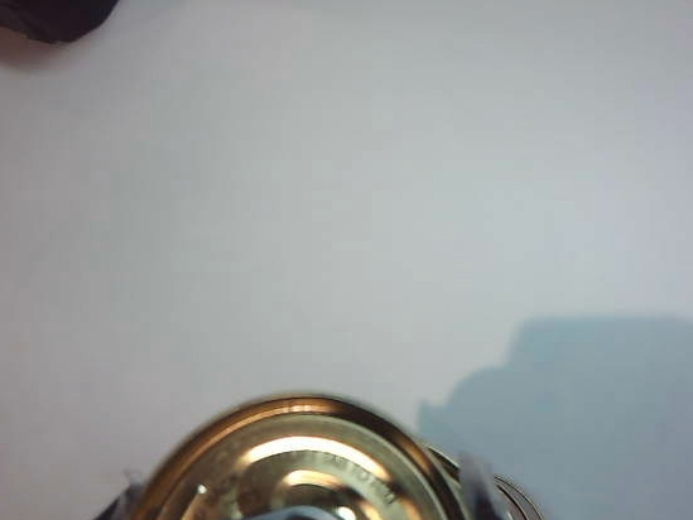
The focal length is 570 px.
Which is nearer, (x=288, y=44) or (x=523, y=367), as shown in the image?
(x=523, y=367)

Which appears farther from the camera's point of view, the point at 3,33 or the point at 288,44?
the point at 3,33

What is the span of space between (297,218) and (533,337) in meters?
0.149

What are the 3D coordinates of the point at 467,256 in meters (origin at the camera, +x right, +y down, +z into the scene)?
(0.060, -0.002, 0.281)

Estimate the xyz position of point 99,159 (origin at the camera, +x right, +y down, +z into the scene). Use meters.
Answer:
(-0.182, -0.074, 0.430)

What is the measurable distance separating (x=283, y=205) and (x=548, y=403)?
0.184m

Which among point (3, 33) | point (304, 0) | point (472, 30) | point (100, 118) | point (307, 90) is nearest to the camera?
point (472, 30)

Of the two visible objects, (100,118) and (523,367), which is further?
(100,118)

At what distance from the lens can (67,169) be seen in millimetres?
441

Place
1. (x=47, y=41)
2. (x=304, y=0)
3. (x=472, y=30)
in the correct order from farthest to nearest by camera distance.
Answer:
(x=47, y=41), (x=304, y=0), (x=472, y=30)

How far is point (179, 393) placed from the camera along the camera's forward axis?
1.058 feet

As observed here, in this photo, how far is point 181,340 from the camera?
336mm

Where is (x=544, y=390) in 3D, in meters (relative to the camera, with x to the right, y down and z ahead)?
(0.085, 0.056, 0.244)

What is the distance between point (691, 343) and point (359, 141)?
0.198 metres

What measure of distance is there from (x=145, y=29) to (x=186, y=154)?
14.4cm

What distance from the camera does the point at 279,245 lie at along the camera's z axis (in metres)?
0.331

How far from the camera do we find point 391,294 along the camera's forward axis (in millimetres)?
290

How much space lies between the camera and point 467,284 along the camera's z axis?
27.5cm

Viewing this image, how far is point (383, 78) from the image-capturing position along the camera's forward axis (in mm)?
345

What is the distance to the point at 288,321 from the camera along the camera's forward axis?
310mm

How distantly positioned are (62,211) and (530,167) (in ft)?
1.082

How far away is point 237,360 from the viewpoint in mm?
314

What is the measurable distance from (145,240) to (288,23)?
17.6cm
